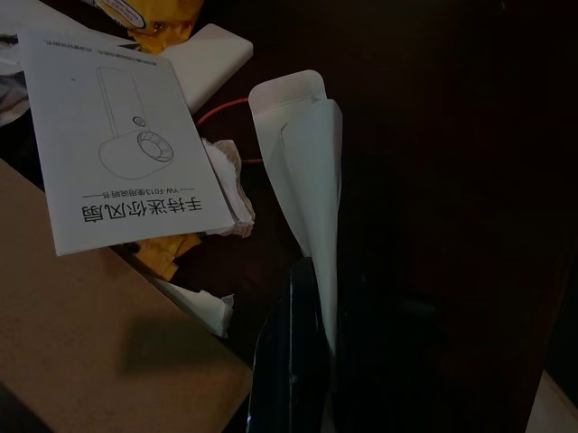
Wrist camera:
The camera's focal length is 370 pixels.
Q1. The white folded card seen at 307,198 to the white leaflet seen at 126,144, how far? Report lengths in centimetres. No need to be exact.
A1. 7 centimetres

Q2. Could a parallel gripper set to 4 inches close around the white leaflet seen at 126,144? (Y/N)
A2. Y

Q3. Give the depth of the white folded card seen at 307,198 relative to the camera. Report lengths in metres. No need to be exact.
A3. 0.10 metres

